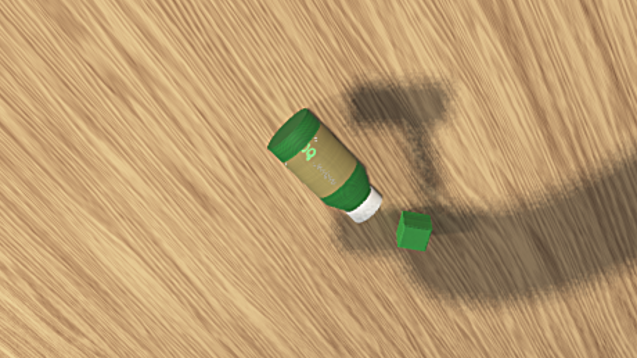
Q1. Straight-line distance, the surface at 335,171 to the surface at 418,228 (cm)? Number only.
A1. 9.4

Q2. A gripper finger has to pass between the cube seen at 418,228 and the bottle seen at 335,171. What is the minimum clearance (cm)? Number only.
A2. 3.1

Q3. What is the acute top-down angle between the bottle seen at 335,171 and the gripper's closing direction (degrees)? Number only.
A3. 45

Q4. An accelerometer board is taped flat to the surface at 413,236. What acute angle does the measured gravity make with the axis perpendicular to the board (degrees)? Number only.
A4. 0

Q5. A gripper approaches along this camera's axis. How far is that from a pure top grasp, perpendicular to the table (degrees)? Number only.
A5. 30

